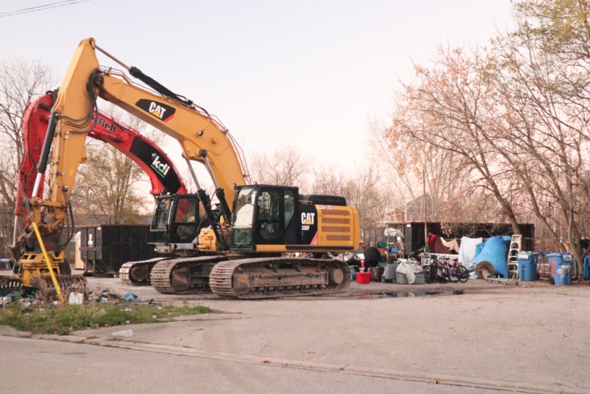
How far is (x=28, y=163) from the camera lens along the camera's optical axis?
14999 millimetres

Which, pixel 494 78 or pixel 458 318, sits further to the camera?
pixel 494 78

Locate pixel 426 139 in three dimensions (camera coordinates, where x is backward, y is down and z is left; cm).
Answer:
(-2657, -234, -539)

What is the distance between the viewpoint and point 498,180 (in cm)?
2609

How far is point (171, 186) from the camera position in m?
20.8

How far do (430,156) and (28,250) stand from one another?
97.1 ft

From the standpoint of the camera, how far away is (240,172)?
18666 mm

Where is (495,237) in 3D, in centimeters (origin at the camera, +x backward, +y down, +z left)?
(-2764, 170, -846)

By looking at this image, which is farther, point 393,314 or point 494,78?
point 494,78

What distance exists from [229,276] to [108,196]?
35.5 m

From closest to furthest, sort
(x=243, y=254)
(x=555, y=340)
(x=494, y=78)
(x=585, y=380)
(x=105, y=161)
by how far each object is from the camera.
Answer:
1. (x=585, y=380)
2. (x=555, y=340)
3. (x=243, y=254)
4. (x=494, y=78)
5. (x=105, y=161)

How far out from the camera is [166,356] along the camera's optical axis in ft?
28.6

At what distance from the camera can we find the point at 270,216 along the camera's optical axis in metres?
17.8

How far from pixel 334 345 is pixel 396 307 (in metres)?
4.99

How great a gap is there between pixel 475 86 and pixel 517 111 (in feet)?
7.30

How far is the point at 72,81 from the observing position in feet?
49.6

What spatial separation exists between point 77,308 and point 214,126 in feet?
25.3

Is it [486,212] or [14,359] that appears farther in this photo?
[486,212]

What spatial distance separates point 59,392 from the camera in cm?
621

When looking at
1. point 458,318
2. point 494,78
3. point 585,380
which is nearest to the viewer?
point 585,380

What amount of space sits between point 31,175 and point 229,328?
271 inches

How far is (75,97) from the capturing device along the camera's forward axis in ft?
49.6

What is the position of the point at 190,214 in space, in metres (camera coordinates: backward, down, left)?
(-20.44, 0.56, 3.32)
